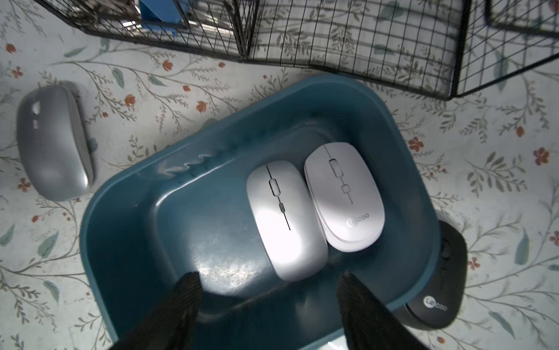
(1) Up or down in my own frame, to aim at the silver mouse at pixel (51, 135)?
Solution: I'd say up.
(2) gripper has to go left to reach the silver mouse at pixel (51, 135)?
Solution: Yes.
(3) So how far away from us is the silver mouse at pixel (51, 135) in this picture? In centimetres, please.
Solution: Approximately 19.3 cm.
